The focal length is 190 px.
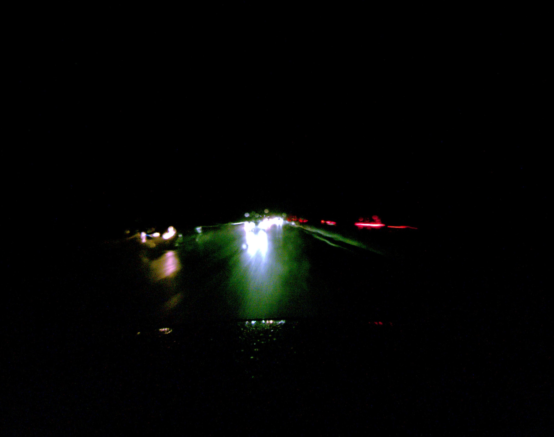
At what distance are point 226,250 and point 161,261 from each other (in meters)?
3.28

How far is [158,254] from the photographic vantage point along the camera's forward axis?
10305 mm

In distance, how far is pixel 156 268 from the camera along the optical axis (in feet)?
23.8

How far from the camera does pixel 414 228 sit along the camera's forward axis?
17.7 m

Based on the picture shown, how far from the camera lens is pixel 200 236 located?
15848mm

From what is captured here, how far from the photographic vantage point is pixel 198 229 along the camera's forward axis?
51.3 feet

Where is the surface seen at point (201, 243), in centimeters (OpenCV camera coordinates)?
(-577, 167, 1455)

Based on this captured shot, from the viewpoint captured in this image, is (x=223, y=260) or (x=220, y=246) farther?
(x=220, y=246)

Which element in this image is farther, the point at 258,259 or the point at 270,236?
the point at 270,236

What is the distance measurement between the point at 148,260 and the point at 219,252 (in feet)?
10.2

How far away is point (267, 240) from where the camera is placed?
15.3m

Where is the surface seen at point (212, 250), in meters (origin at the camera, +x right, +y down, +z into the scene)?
(-3.75, 1.70, 11.04)

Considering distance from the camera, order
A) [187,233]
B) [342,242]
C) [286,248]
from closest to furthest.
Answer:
[342,242], [286,248], [187,233]

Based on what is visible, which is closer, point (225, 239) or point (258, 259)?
point (258, 259)

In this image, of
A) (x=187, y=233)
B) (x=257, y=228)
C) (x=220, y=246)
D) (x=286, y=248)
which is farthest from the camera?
(x=257, y=228)

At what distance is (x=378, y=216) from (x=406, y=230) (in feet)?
190

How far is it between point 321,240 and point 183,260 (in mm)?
8967

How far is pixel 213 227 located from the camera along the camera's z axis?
44866 mm

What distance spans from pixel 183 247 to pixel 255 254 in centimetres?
637

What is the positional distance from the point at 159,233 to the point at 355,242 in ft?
36.5

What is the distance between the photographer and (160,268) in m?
7.22

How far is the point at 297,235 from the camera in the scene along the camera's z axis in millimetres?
18381

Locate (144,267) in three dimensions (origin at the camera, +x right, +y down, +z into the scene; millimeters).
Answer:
(-5036, 1780, 7341)
